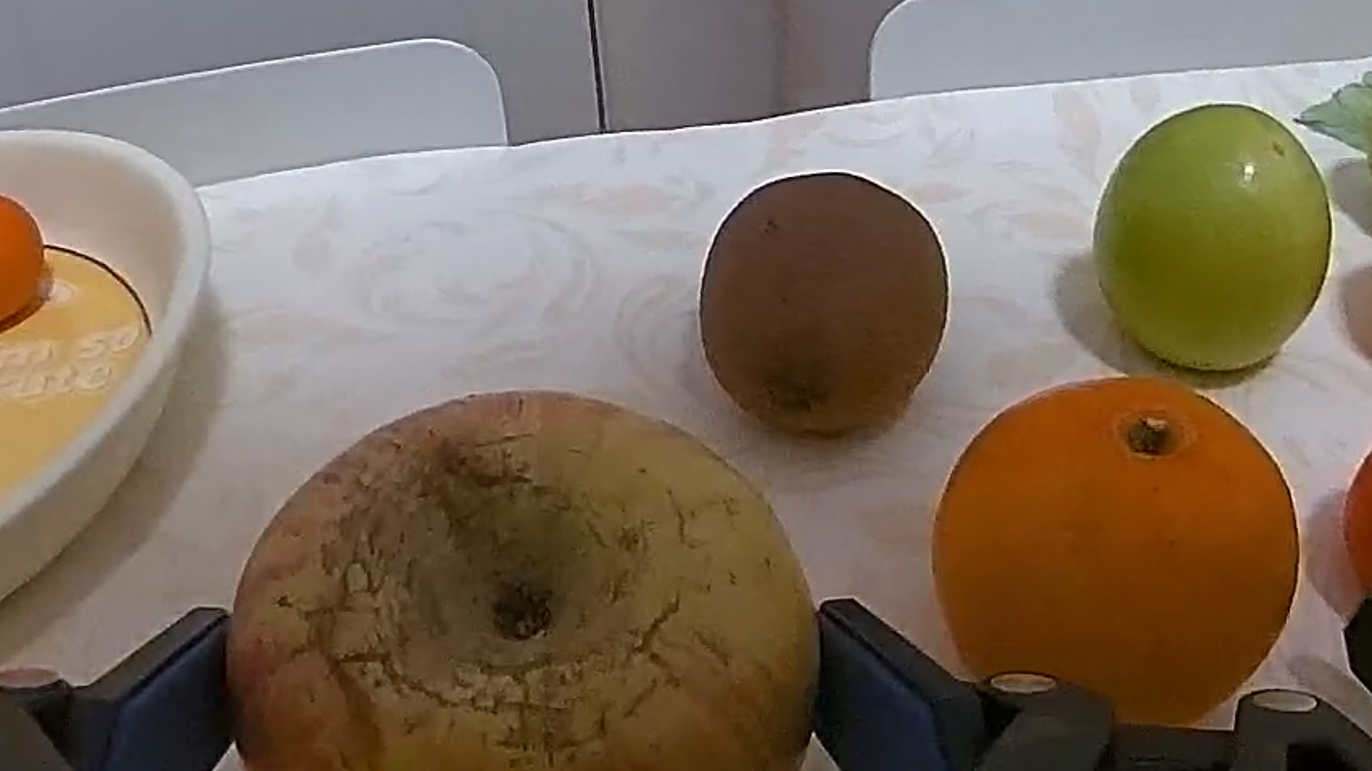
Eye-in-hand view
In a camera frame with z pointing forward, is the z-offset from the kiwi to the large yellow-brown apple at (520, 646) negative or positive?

negative

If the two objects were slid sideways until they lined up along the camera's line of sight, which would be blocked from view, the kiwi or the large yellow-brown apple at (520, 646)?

the kiwi

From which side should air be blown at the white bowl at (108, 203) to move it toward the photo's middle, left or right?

left

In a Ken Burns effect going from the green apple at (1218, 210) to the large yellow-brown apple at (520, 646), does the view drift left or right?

left

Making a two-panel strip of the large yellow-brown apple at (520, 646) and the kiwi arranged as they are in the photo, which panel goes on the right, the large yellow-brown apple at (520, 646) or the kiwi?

the kiwi

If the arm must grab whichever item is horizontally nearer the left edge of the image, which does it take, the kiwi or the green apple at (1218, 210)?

the kiwi

